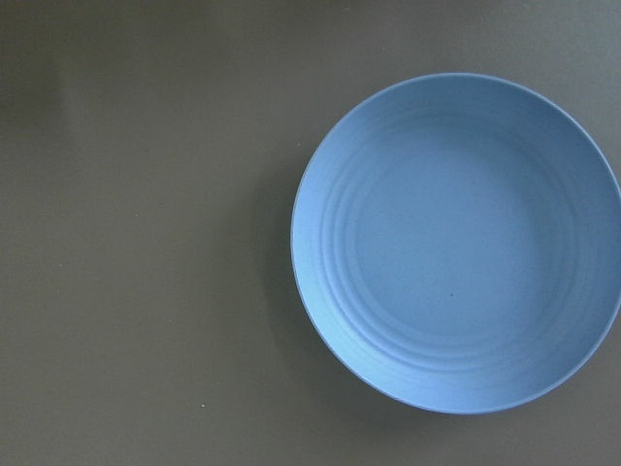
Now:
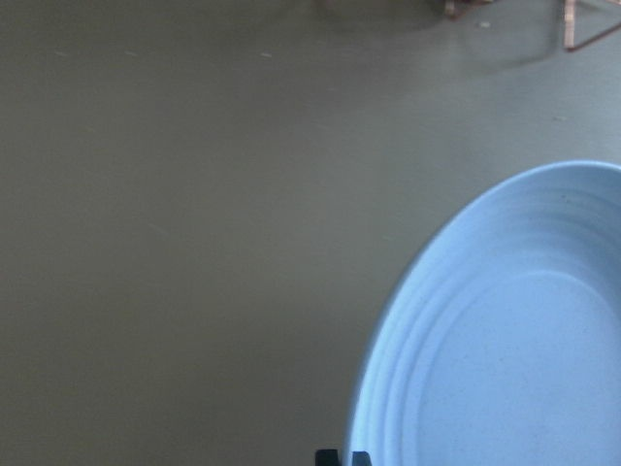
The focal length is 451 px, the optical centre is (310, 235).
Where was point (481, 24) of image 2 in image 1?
out of view
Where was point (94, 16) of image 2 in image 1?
out of view
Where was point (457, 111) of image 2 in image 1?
out of view
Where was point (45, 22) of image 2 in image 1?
out of view
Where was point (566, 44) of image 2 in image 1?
out of view
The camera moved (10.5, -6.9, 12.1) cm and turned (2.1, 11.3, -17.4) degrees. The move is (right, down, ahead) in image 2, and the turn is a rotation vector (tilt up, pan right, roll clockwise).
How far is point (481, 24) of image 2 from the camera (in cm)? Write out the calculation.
Match in image 1: out of view, so can't triangulate
Estimated depth ~ 26.9 cm
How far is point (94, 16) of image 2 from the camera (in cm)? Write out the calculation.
Match in image 1: out of view, so can't triangulate
Estimated depth ~ 21.6 cm
